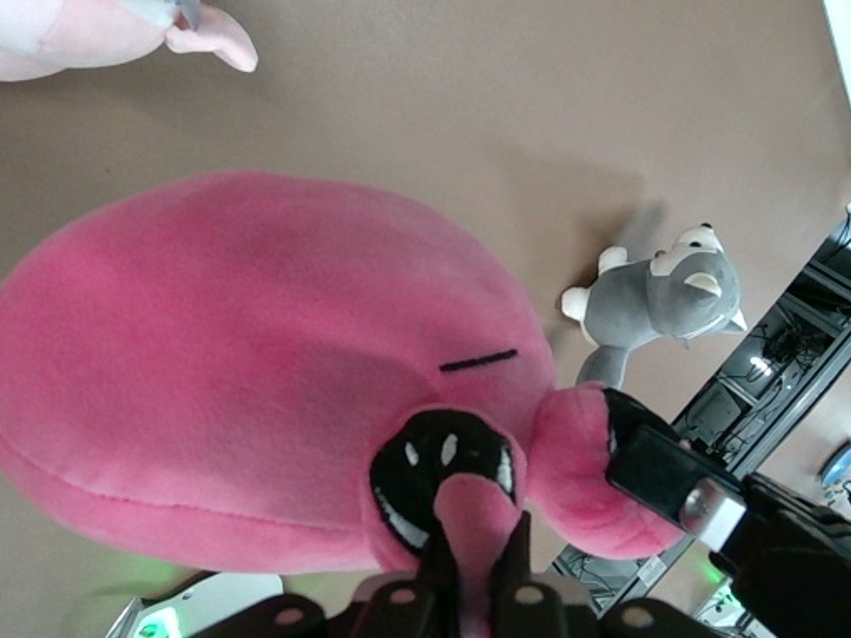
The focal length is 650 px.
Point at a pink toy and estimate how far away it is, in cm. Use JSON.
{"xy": [251, 369], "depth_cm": 17.7}
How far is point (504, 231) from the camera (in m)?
0.67
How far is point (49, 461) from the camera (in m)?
0.17
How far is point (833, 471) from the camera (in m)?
2.22
